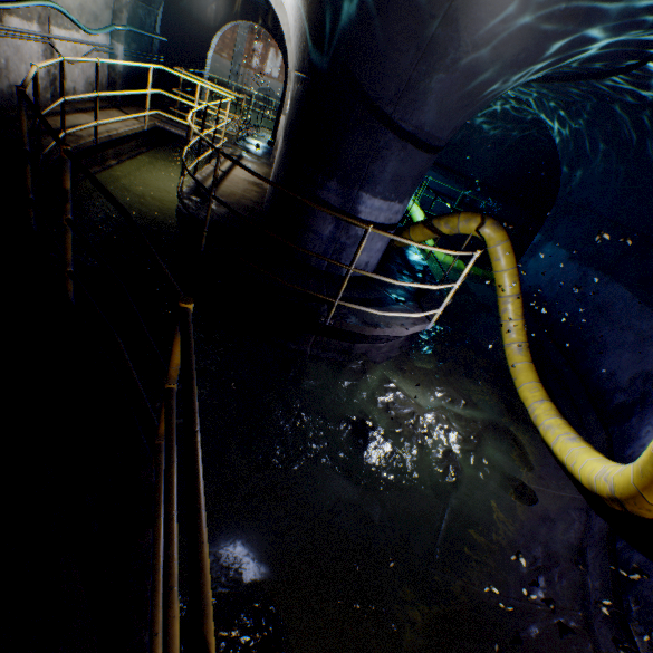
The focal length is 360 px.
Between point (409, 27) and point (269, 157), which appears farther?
point (269, 157)

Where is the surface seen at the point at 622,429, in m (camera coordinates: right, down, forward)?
(4.34, 1.52, 5.22)

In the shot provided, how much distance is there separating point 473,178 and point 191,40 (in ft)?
39.8

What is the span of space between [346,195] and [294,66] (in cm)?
229

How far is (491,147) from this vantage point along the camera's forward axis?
40.6 feet

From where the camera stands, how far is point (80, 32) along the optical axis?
25.2 ft

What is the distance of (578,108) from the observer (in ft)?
24.7

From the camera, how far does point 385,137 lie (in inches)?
182

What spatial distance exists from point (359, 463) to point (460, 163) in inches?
484

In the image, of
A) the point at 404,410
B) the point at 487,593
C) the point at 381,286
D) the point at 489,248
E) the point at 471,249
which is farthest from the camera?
the point at 471,249

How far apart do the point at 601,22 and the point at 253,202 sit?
541 centimetres

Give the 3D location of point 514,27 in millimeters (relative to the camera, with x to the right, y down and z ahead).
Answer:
(1845, -2934, 3632)

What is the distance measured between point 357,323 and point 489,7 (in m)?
3.37

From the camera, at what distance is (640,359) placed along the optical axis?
5655mm

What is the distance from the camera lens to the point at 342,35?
13.4 feet

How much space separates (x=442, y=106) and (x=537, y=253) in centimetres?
652

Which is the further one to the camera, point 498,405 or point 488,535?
point 498,405

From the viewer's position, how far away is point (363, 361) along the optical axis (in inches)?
205

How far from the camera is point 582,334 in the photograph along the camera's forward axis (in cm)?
730

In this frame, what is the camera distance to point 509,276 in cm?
649

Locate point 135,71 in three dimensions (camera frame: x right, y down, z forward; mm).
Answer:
(-5554, -7384, 10620)

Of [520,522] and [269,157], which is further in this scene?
[269,157]

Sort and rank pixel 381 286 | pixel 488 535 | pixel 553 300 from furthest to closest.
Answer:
1. pixel 553 300
2. pixel 381 286
3. pixel 488 535
